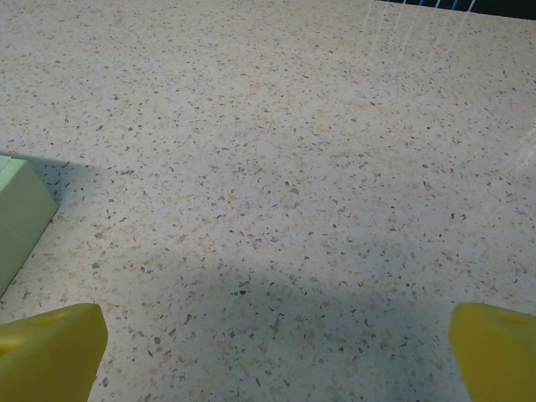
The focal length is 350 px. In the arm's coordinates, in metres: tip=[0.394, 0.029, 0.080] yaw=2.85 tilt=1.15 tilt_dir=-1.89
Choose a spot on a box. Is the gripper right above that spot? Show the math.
Box: at (11, 224)
Going straight down, the gripper lands at: (263, 378)
Offset right in the picture ≈ -0.118 m
Offset up in the picture ≈ 0.056 m
Picture right, in the arm's axes = (cos(yaw), sin(yaw)) = (cos(2.85), sin(2.85)) = (-0.958, 0.287)
Picture up, in the arm's axes = (-sin(yaw), cos(yaw)) = (-0.287, -0.958)
Move = offset right * picture right + offset up * picture up = -0.118 * (-0.958, 0.287) + 0.056 * (-0.287, -0.958) = (0.097, -0.088) m
Target = tip + move = (0.394, 0.029) + (0.097, -0.088) = (0.491, -0.059) m
Distance to move = sqrt(0.097^2 + (-0.088)^2) = 0.131 m
Lined up (within 0.02 m)? 0.131 >= 0.02, so no
